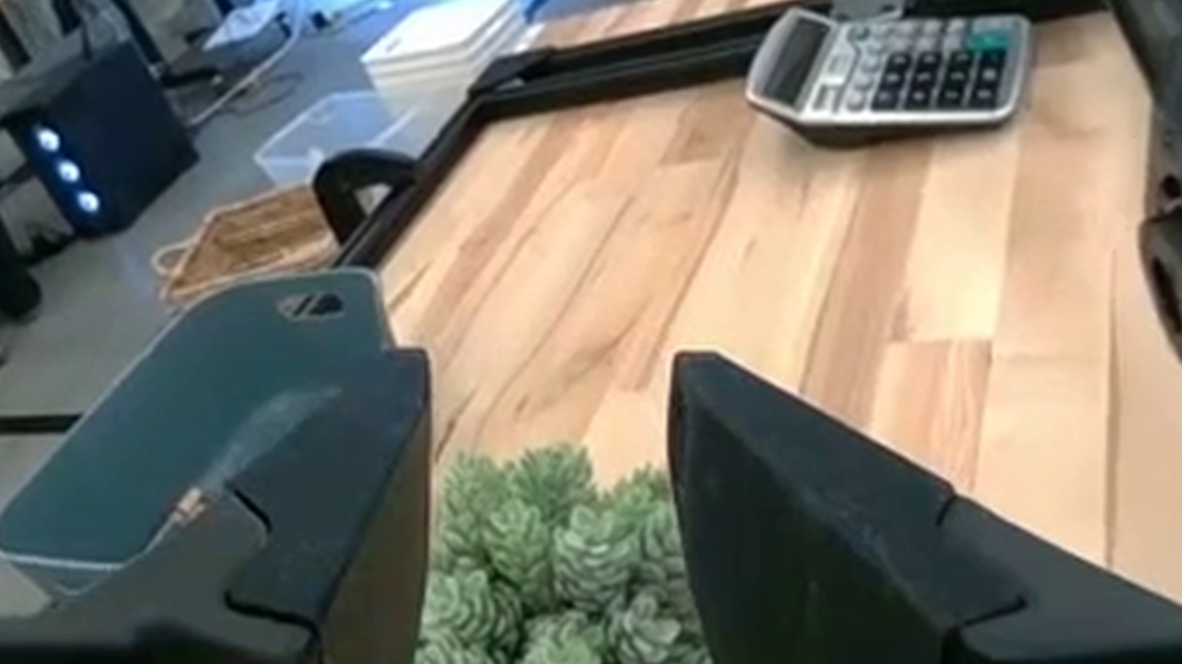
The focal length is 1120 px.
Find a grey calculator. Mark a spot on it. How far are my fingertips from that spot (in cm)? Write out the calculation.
Where the fingertips would meet: at (554, 414), depth ≈ 11.0 cm
Grey calculator: at (865, 81), depth ≈ 66.0 cm
Forward = object depth - fingertip depth = 66.0 - 11.0 = 55.0 cm
Right of the fingertips ≈ 23.5 cm
Down from the fingertips ≈ -10.0 cm
Total distance = sqrt(forward^2 + right^2 + down^2) = sqrt(55.0^2 + 23.5^2 + (-10.0)^2) = 60.6 cm
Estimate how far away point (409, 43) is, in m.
3.066
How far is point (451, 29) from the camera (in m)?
2.995
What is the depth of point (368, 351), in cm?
61.0
